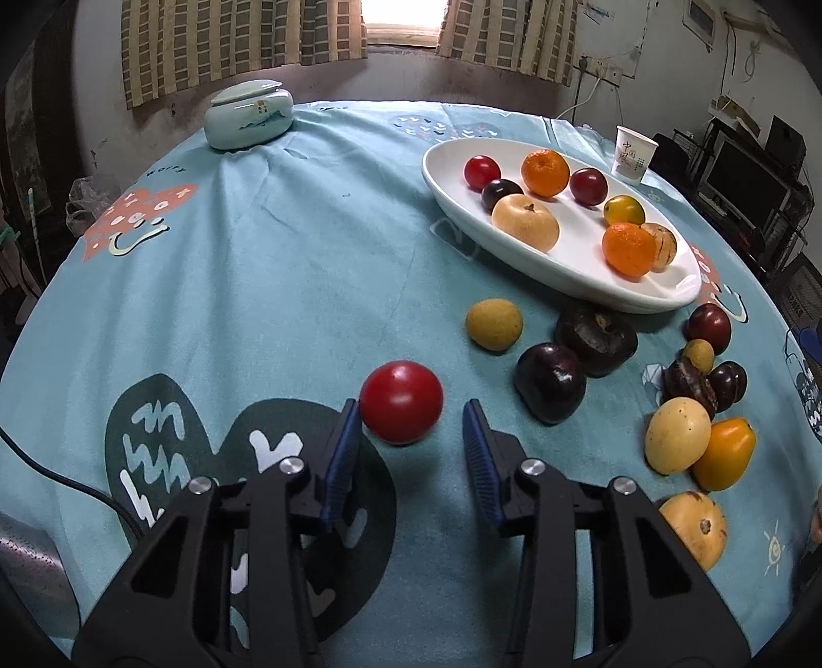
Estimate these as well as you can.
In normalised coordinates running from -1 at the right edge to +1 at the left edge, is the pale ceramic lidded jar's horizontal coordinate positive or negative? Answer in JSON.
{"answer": "positive"}

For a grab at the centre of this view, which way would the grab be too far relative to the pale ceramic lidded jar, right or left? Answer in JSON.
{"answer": "right"}

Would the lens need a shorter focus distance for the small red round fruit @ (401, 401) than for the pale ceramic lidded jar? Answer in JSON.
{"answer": "yes"}

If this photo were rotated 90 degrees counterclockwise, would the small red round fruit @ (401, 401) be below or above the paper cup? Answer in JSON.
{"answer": "below"}

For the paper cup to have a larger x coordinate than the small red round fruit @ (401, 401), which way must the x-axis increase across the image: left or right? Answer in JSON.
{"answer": "right"}

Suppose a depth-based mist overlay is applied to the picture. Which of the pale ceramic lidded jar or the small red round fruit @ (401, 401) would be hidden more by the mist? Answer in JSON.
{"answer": "the pale ceramic lidded jar"}

